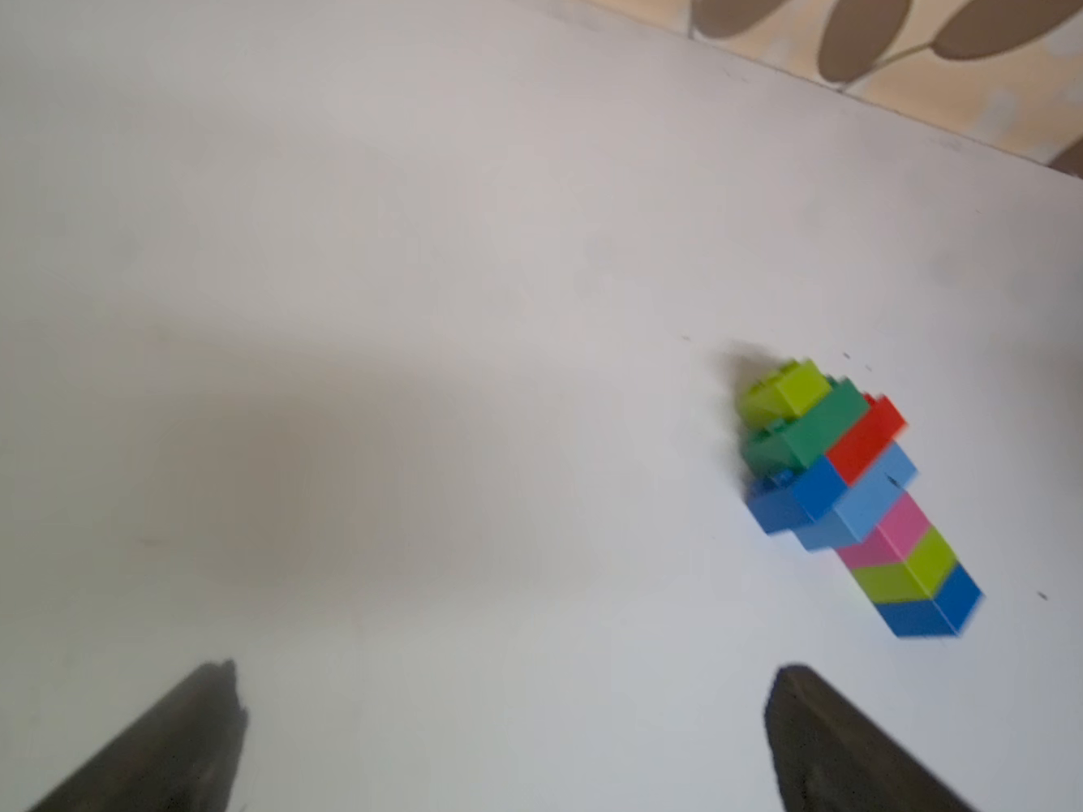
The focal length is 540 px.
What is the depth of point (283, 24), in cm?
31.0
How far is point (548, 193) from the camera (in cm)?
32.0
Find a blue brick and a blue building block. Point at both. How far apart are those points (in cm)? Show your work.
Blue brick: pixel (792, 500), depth ~ 26.0 cm
Blue building block: pixel (873, 496), depth ~ 26.7 cm
Difference across the image ~ 4.3 cm
Depth difference = 26.7 - 26.0 = 0.7 cm
Total distance = sqrt(difference across the image**2 + depth difference**2) = sqrt(4.3**2 + 0.7**2) = 4.4 cm
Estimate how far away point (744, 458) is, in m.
0.290
